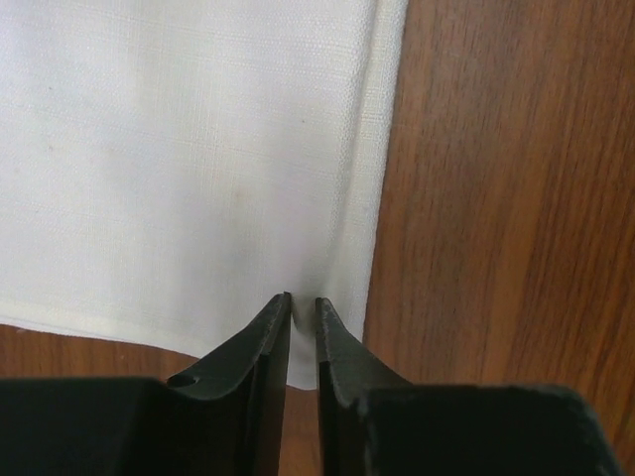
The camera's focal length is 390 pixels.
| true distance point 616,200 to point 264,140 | 14.0 cm. |
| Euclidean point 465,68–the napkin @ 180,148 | 11.1 cm. |
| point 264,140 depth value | 14.5 cm. |
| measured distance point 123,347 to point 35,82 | 11.5 cm. |
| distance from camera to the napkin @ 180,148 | 14.8 cm. |
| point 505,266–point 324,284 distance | 7.5 cm. |
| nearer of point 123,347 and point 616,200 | Point 616,200. |
